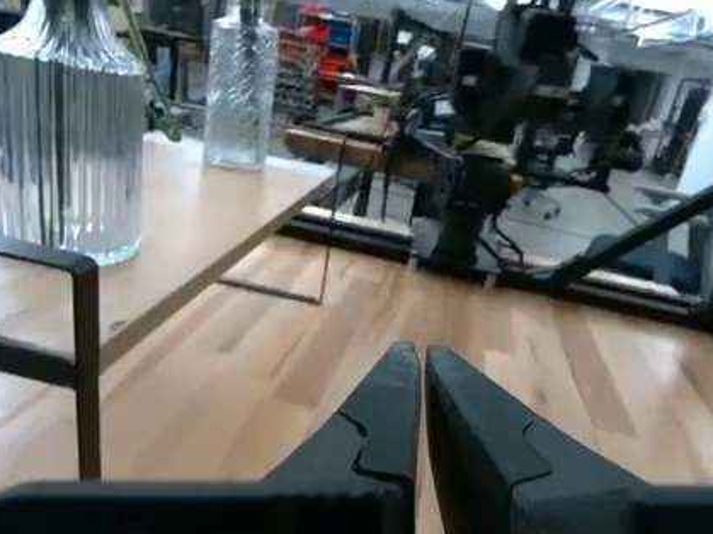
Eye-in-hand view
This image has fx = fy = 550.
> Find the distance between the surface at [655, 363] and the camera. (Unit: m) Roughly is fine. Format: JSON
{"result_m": 0.59}
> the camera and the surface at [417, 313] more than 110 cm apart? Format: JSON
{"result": false}
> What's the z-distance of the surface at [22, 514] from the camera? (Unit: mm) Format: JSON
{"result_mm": 34}
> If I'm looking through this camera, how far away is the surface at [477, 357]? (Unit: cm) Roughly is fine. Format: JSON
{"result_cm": 54}
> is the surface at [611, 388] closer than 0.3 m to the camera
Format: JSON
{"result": false}
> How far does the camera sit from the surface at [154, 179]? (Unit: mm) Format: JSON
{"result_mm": 412}
